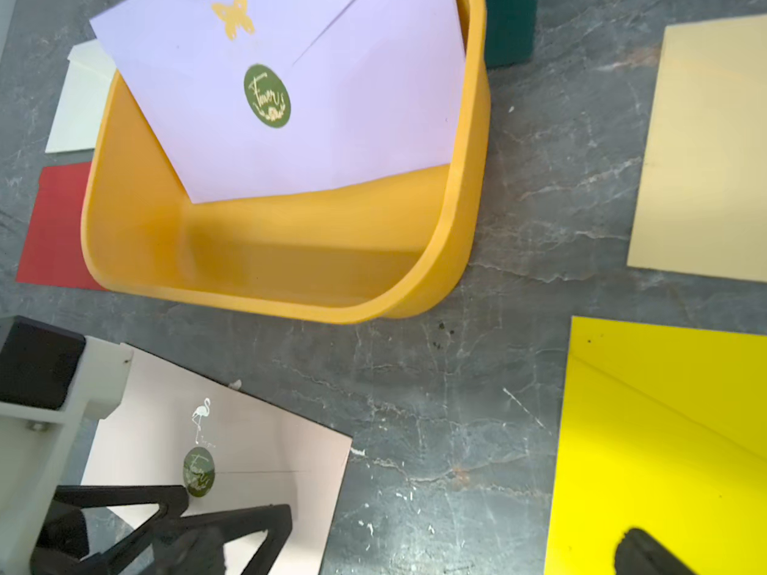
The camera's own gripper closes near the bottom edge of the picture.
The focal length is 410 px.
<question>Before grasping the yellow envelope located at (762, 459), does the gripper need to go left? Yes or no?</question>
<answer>No.</answer>
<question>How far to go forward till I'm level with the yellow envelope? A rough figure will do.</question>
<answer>Along the tool axis, the yellow envelope sits beyond the tool tip by 57 mm.</answer>
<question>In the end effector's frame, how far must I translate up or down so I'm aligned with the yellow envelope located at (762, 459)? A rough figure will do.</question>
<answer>The TCP, moving up or down in the gripper's own frame to center on the yellow envelope located at (762, 459), needs to go 29 mm down.</answer>
